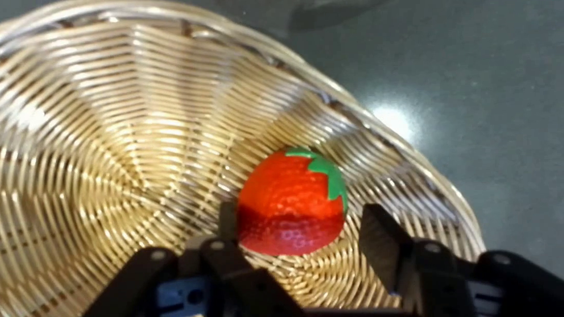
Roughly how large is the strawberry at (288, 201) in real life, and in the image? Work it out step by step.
Physical span ~ 4.6 cm
Edge pixels: (237, 201), (346, 201)
Span in the image = 346 - 237 = 109 px
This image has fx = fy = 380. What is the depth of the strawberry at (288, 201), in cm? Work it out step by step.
Depth = focal length * physical span / span in the image = 380 * 4.6 / 109 = 16.0 cm
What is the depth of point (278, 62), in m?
0.13
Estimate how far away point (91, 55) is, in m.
0.14
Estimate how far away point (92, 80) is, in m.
0.15
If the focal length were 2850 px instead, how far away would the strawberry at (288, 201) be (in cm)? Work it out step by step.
Depth = focal length * physical span / span in the image = 2850 * 4.6 / 109 = 120.3 cm
